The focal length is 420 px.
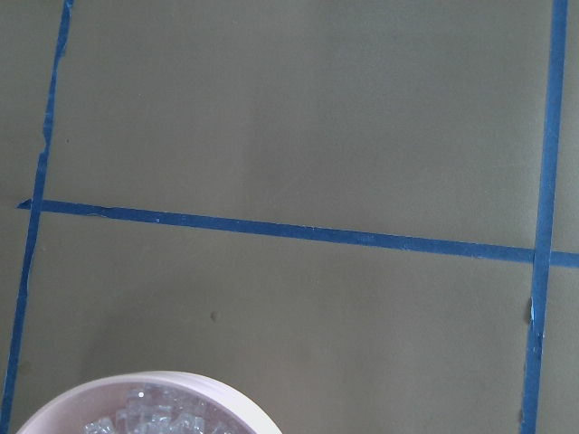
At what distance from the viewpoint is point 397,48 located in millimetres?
320

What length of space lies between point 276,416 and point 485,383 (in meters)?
0.153

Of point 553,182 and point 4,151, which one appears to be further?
point 4,151

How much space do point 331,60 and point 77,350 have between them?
0.313 meters

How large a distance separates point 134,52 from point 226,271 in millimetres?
202

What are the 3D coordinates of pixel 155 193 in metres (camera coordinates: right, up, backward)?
(-0.111, 0.019, -0.343)

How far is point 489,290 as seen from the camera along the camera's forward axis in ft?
0.976

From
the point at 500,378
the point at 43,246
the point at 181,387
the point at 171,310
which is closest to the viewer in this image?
the point at 181,387

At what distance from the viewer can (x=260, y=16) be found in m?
0.340

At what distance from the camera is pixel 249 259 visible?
12.86 inches

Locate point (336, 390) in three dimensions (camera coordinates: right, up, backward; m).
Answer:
(0.034, -0.129, -0.309)

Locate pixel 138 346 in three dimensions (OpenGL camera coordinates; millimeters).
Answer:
(-122, -105, -336)

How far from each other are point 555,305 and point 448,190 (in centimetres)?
10.8

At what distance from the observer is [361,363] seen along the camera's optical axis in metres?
0.308

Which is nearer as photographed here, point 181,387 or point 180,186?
point 181,387

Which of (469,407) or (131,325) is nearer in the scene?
(469,407)

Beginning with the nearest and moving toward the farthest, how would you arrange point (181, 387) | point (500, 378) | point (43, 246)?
point (181, 387)
point (500, 378)
point (43, 246)

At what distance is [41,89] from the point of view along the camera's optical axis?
0.367m

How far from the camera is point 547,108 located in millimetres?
300

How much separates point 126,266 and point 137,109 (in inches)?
5.15

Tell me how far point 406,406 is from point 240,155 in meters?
0.226

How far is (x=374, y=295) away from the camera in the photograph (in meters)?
0.310

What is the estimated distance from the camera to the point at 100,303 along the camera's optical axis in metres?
0.344
